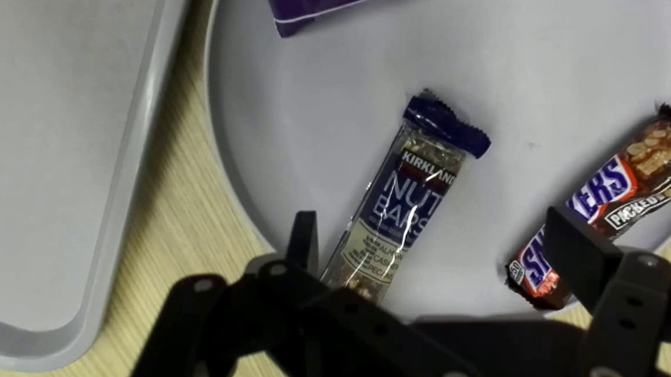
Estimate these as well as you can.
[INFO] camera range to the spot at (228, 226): 0.256 m
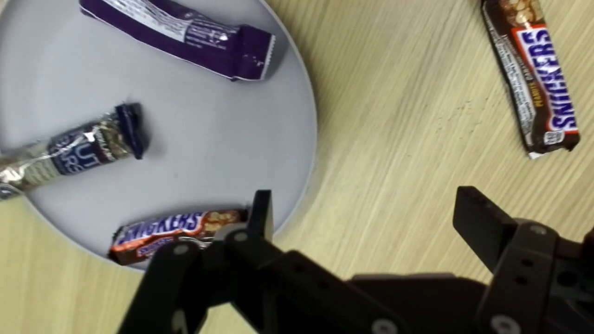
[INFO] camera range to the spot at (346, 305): 0.076 m
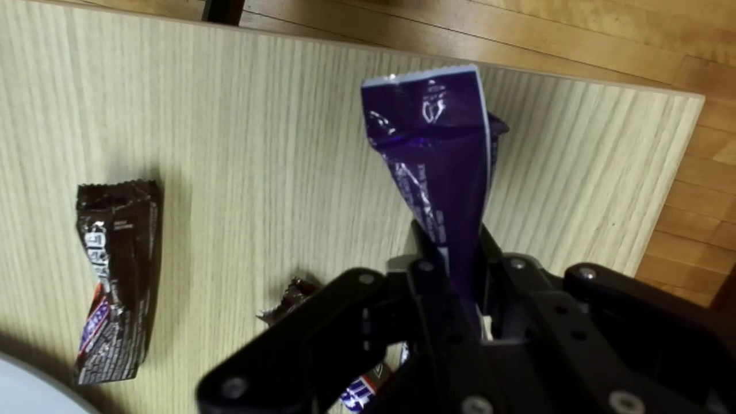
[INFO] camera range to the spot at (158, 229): 0.224 m
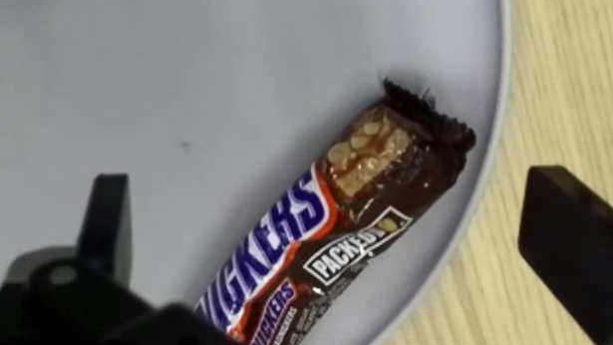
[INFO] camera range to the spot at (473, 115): 0.237 m
